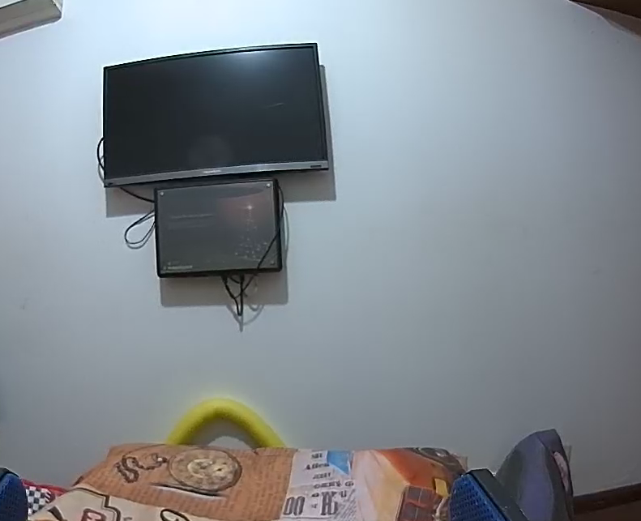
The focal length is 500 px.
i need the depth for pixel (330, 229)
about 161 centimeters
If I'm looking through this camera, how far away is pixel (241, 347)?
about 158 centimeters
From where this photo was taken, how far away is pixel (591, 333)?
about 165 centimeters
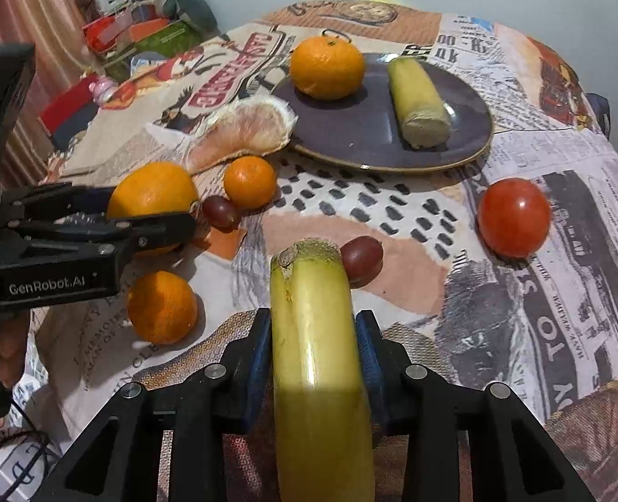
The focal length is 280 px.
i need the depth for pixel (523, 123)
about 20 centimeters
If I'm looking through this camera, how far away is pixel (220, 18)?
about 111 centimeters
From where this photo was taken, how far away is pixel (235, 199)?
about 17 centimeters
